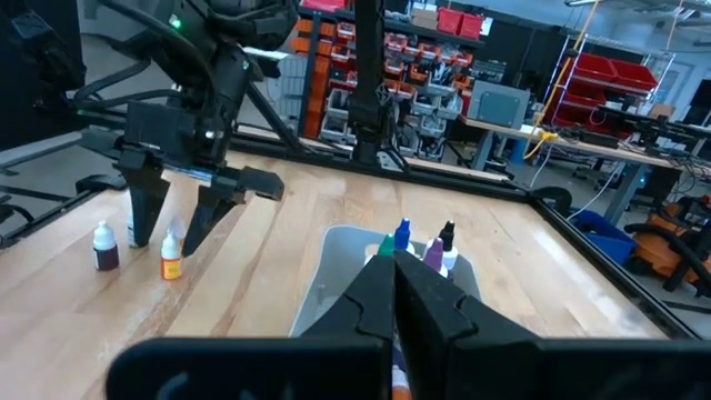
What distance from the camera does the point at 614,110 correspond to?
3.475m

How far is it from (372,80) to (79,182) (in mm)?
471

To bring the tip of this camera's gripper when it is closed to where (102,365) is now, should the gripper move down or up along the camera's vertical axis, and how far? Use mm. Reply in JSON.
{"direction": "down", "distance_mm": 99}

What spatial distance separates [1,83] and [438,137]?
2642 millimetres

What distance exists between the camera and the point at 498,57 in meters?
4.163

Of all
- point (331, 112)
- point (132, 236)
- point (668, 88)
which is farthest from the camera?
point (668, 88)

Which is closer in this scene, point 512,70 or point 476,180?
point 476,180

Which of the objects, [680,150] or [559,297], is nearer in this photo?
[559,297]

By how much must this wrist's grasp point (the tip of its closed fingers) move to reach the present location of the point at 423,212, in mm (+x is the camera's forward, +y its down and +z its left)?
(502, -1, -102)

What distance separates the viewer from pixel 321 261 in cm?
32.7

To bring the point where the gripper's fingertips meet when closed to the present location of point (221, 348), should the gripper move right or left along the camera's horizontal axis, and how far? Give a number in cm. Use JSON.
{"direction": "left", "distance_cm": 2.4}

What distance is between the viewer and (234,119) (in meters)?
0.353

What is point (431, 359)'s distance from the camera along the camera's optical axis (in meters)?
0.069

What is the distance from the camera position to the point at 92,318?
0.292 metres

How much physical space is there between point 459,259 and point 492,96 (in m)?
2.098

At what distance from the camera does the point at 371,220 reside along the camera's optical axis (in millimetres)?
549

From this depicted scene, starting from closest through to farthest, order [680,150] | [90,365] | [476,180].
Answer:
[90,365] < [476,180] < [680,150]

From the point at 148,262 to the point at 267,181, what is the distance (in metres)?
0.161

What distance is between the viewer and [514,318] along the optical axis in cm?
39.9

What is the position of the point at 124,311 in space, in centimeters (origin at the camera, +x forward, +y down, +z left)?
(30.4, 9.3, 19.8)

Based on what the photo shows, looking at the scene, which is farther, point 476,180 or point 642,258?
point 642,258

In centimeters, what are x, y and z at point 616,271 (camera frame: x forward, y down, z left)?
(51.4, 10.0, -37.3)

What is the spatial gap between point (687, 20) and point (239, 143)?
18.104ft

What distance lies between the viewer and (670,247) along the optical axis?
2.220m

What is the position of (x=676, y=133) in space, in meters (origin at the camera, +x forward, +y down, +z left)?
(2.776, -0.532, -2.480)

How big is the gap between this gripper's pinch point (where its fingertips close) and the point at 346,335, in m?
0.052

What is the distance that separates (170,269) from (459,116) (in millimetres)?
2114
